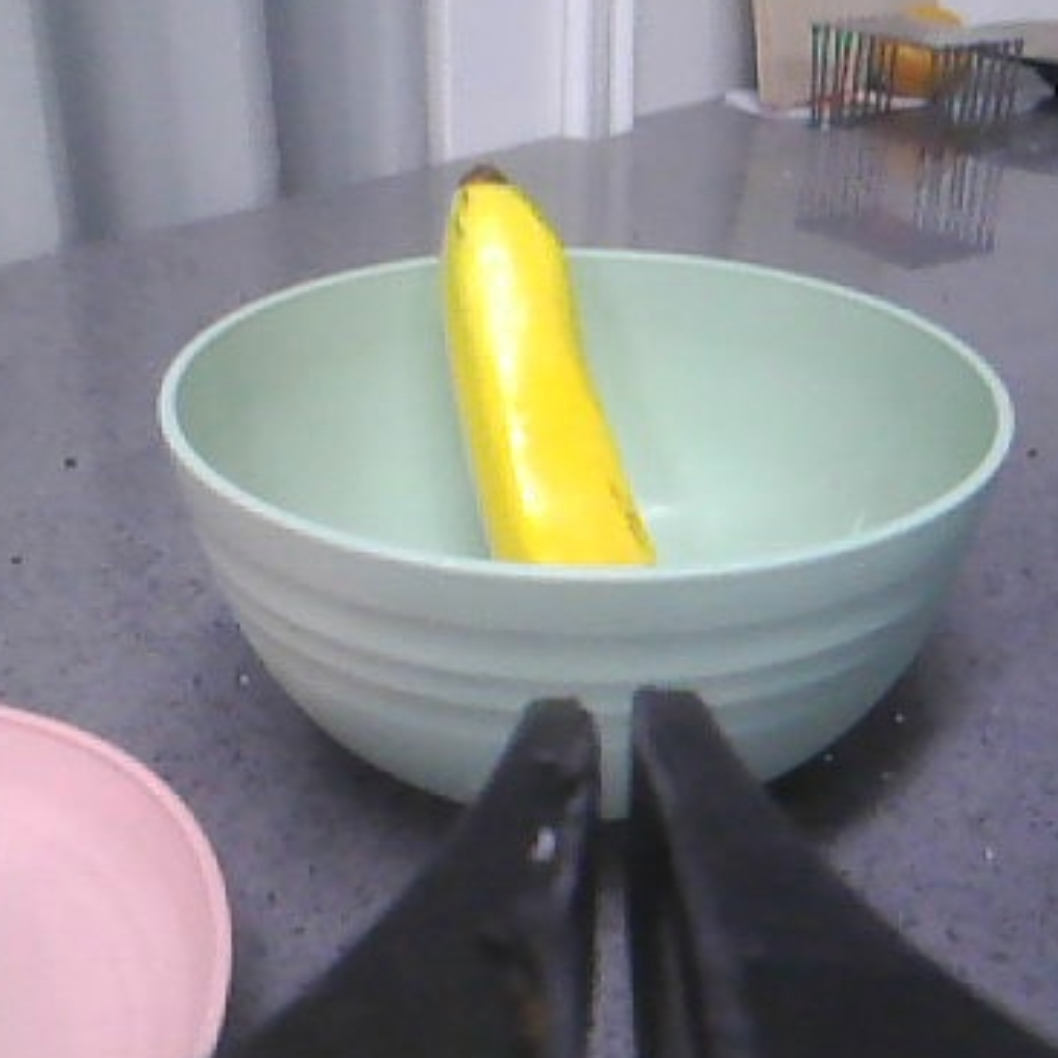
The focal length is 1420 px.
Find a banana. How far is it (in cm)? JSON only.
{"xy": [556, 495], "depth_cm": 36.9}
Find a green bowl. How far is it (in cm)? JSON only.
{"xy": [813, 437], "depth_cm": 40.2}
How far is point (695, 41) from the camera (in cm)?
108.3
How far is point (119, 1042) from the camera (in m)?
0.264
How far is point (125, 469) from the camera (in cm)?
49.5
